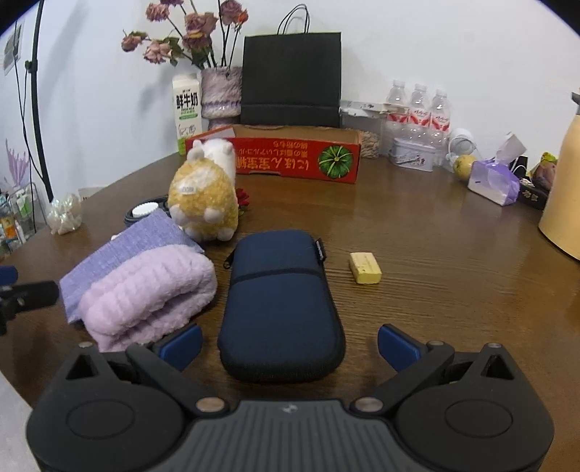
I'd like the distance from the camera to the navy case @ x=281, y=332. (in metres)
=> 0.146 m
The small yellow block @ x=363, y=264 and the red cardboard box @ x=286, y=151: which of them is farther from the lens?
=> the red cardboard box
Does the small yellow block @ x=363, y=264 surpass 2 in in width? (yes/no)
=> no
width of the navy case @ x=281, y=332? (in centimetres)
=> 6.8 cm
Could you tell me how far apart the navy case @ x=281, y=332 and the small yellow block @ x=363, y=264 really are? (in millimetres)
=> 109 mm
